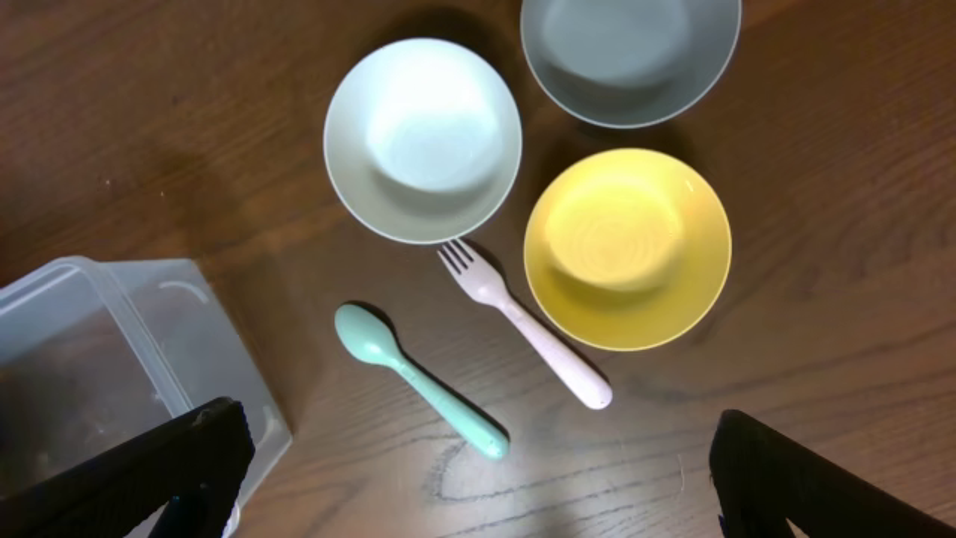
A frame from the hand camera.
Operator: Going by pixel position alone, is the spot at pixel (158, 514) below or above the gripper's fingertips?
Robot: below
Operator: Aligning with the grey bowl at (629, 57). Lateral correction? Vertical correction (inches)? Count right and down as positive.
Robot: [3.9, -2.6]
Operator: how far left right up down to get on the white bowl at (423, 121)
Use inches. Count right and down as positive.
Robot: [-1.4, -1.0]
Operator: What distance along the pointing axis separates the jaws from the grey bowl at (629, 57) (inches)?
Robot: 10.5
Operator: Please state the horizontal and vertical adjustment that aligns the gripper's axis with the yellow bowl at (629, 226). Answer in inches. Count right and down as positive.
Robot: [4.0, 1.5]
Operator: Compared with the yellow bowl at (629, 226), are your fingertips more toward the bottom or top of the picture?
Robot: bottom
